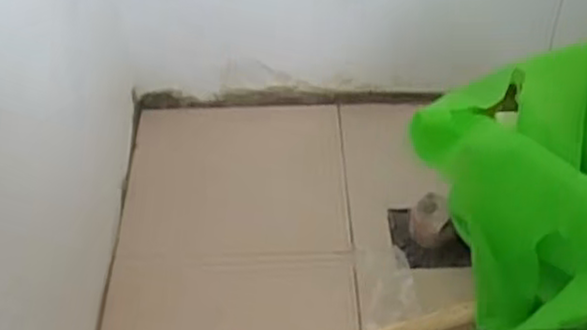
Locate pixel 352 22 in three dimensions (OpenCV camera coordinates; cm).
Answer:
(8.1, -19.3, 99.5)

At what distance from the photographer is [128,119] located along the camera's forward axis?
1.067 metres

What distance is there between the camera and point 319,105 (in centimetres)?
106.7

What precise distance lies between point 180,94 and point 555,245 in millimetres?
615

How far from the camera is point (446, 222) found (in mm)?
801

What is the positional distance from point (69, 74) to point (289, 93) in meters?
0.307

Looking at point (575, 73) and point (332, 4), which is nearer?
point (575, 73)

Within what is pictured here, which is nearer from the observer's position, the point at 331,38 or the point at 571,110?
the point at 571,110

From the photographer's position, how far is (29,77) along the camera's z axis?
3.277 ft

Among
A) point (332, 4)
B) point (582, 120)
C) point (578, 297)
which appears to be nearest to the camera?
point (578, 297)

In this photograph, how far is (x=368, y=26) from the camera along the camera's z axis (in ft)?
3.280

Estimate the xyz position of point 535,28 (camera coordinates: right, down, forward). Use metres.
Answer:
(0.333, -0.187, 0.998)

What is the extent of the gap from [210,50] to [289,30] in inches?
4.44

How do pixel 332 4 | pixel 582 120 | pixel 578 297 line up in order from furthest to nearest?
pixel 332 4 > pixel 582 120 > pixel 578 297

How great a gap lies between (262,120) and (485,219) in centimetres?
46.8

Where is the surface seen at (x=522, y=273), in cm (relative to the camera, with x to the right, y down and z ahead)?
(21.1, 10.0, 65.0)

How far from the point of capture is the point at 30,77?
998 millimetres

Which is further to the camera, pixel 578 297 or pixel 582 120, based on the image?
pixel 582 120

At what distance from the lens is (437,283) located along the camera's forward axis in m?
0.767

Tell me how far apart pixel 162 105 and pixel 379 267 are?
1.509 ft

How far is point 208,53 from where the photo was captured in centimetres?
100.9

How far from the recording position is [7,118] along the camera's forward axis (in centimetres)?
100.9

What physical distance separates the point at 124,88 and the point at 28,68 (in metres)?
0.129
